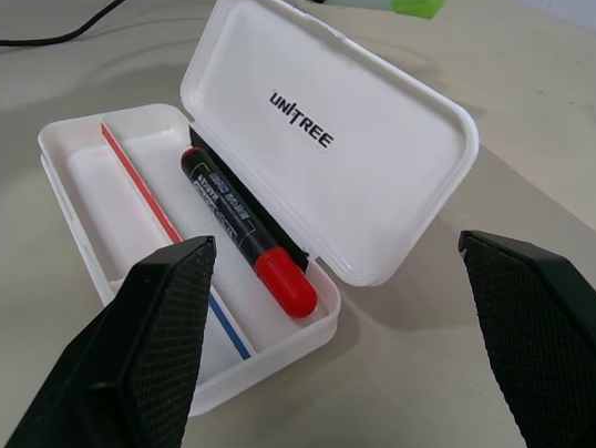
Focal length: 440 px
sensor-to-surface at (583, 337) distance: 6.1 cm.
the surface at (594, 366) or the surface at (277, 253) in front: The surface at (594, 366).
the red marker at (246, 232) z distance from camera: 18.7 cm.
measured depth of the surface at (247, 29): 21.7 cm.
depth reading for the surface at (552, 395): 6.6 cm.
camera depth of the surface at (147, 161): 23.7 cm.
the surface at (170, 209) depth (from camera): 21.3 cm.
